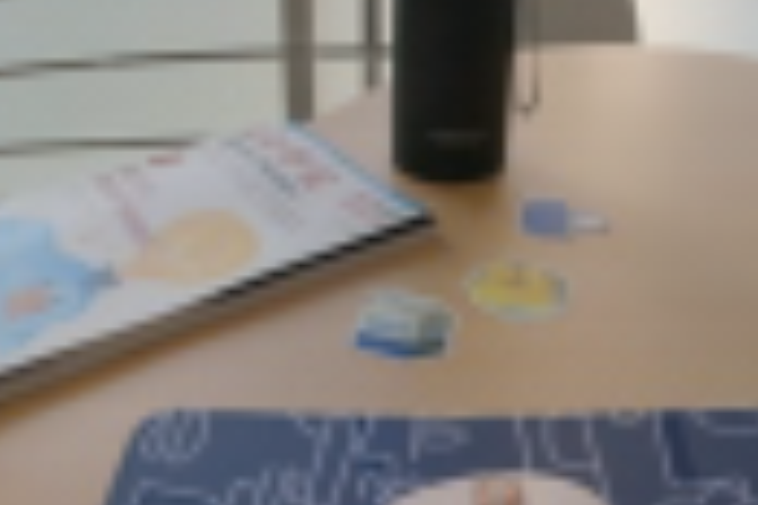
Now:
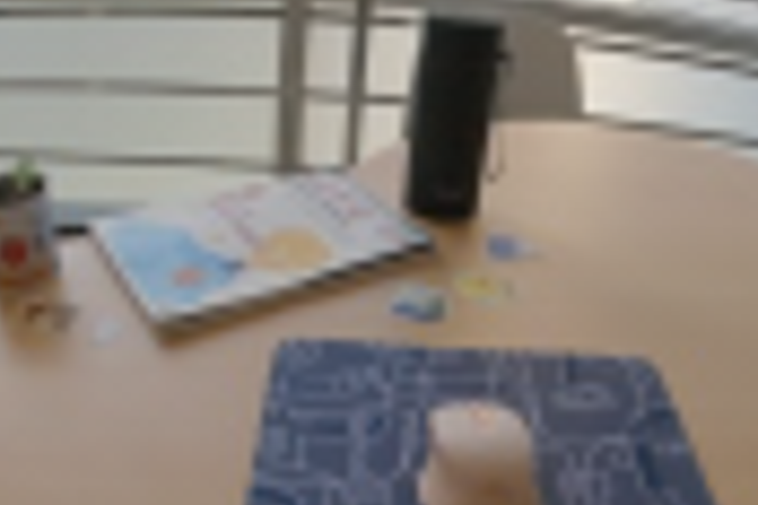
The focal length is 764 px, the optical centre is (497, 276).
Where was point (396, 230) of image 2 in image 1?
[373, 203]
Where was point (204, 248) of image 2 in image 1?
[67, 253]
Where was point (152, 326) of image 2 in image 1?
out of view
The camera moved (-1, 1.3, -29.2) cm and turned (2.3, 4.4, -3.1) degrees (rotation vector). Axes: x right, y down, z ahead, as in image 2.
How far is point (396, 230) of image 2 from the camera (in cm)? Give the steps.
Same point in image 1: (373, 203)
Lens distortion: small
With the camera's turn undone = (373, 203) rotated by (-2.3, -4.4, 3.1) degrees = (316, 225)
Parallax in x = 316 - 396 = -80 px
Pixels from centre = 316 - 497 = -181 px
Depth = (focal length × move right - pixels from centre × move ahead) / parallax = (764 × (-1) - (-181) × (-29.2)) / (-80) = (-764 - 5285.2) / (-80) = -6049.2 / (-80) = 75.6 cm
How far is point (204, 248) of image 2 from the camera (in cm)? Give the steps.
Same point in image 1: (67, 253)
Lens distortion: too large to triangulate
Estimated depth ≈ 66.8 cm
